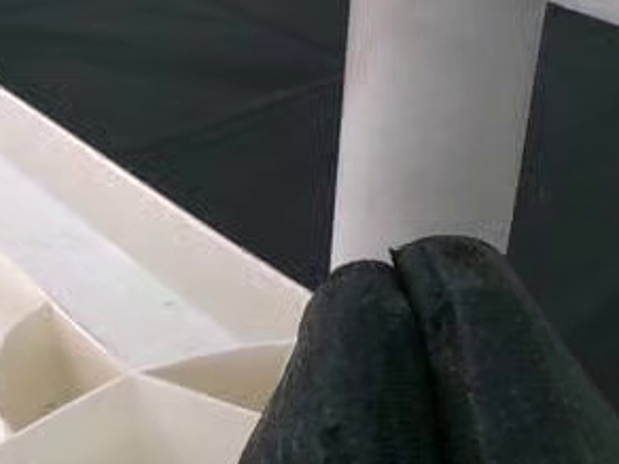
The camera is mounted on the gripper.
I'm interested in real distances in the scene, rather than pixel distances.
* **the point at (32,289) to the point at (124,278) straight line:** 1.3 inches
* **depth to the point at (124,278):** 9.0 inches
* **measured depth of the point at (556,426):** 2.5 inches
* **closer to viewer the point at (124,227) vs the point at (522,81):** The point at (522,81)
* **far object the point at (32,289) vs the point at (56,206):** The point at (56,206)
* **depth at the point at (85,270):** 9.1 inches
